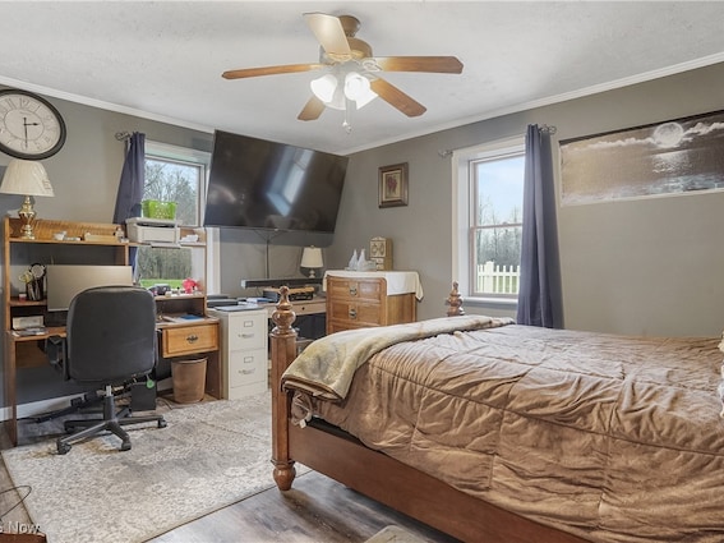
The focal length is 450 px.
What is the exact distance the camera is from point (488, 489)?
4.72 feet

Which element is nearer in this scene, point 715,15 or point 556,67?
point 715,15

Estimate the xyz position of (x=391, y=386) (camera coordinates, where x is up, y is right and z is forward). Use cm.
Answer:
(-45, 12, 178)

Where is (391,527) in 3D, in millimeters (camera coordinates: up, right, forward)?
(-1081, 126, 1907)

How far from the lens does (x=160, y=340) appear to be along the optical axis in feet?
12.0

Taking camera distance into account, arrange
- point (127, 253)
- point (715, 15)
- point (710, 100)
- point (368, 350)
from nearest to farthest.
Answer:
1. point (368, 350)
2. point (715, 15)
3. point (710, 100)
4. point (127, 253)

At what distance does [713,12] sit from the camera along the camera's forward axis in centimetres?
225

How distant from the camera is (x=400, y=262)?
4.62 m

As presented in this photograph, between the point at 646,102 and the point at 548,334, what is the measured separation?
72.5 inches

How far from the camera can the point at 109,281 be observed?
11.2 feet

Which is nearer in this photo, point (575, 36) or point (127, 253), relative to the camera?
point (575, 36)

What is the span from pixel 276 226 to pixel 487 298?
7.15 feet

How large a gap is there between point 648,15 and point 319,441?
270 cm

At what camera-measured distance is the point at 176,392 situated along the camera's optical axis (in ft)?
12.1

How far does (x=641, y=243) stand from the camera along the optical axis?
308 cm

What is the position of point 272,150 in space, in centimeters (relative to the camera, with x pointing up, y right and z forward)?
(114, -84, 428)

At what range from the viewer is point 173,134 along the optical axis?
4.12 meters

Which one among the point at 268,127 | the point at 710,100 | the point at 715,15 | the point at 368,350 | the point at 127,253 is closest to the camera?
the point at 368,350

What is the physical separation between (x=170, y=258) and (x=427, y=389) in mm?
3232

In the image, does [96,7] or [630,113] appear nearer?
[96,7]

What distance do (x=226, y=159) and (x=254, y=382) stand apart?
197 centimetres

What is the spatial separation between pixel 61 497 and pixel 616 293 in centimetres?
354

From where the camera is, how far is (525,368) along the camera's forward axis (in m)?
1.60
